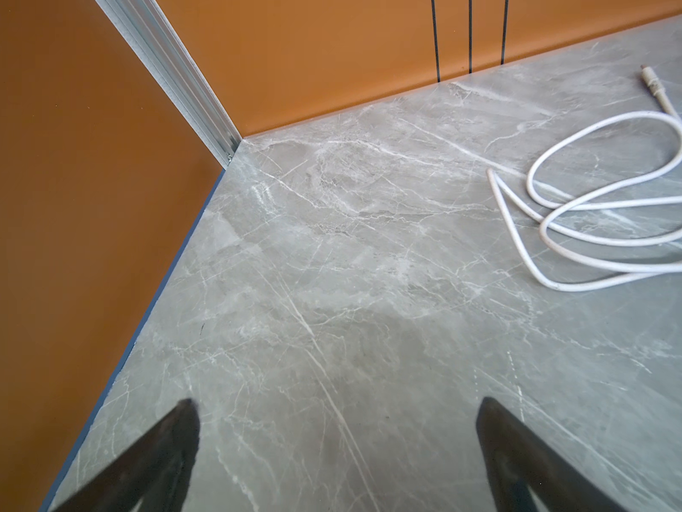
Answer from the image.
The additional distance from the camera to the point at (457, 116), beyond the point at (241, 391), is 8 centimetres.
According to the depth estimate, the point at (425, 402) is 16 centimetres from the camera.
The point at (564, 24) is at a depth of 31 centimetres.
